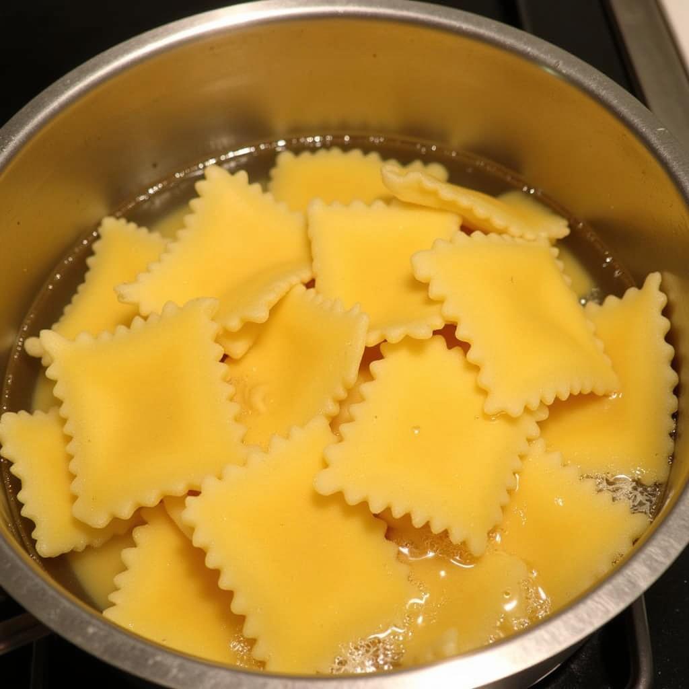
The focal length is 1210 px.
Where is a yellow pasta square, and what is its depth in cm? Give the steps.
Location: (298, 555)
Opposite edges: (247, 464), (348, 642)
Apparent size = √((348 - 247)² + (642 - 464)²) = 205 px
True size ≈ 5.3 cm
Distance = focal length × true size / apparent size = 1210 × 5.3 / 205 = 31.3 cm
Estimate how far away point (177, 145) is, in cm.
40.2
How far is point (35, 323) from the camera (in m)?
0.383
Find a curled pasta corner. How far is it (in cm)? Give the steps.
Location: (463, 202)
Opposite edges: (381, 173), (564, 236)
Apparent size = √((564 - 381)² + (236 - 173)²) = 194 px
True size ≈ 5.8 cm
Distance = focal length × true size / apparent size = 1210 × 5.8 / 194 = 36.2 cm
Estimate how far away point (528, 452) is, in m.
0.335
